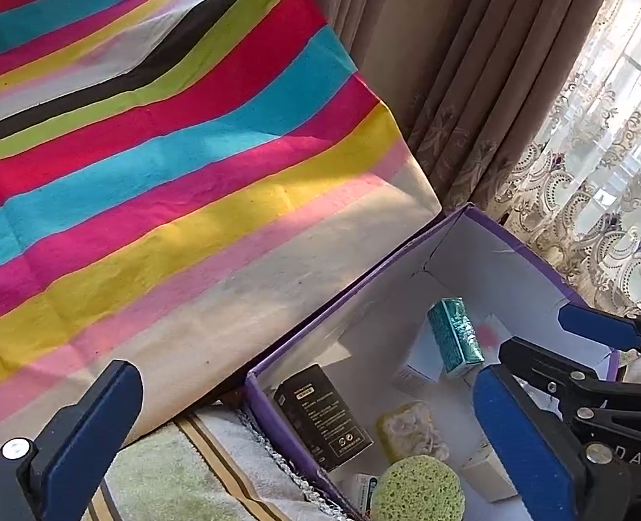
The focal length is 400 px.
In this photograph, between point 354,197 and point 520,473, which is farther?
point 354,197

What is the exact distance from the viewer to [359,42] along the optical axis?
66.8cm

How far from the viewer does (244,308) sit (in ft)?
0.870

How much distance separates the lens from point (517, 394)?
8.8 centimetres

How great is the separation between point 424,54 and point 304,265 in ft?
2.720

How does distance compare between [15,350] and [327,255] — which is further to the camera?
[327,255]

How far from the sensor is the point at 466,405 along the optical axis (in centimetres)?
37.5

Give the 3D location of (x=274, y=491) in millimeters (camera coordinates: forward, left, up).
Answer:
(173, 22, -113)

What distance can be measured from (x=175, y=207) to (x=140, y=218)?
0.030 meters

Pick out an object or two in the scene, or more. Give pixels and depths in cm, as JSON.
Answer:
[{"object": "striped cloth", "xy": [118, 137], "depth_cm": 34.2}, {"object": "box", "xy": [287, 352], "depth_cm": 26.7}]

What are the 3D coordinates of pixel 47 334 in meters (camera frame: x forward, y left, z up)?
(0.210, 0.173, -0.049)

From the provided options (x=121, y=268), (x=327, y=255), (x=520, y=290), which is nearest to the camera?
(x=121, y=268)

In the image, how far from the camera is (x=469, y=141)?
934 mm

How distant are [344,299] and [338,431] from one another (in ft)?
0.343

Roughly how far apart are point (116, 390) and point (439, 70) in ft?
3.460

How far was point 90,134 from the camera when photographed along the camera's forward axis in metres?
0.336

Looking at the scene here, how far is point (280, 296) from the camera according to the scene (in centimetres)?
27.8

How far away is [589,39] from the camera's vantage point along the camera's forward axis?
715mm
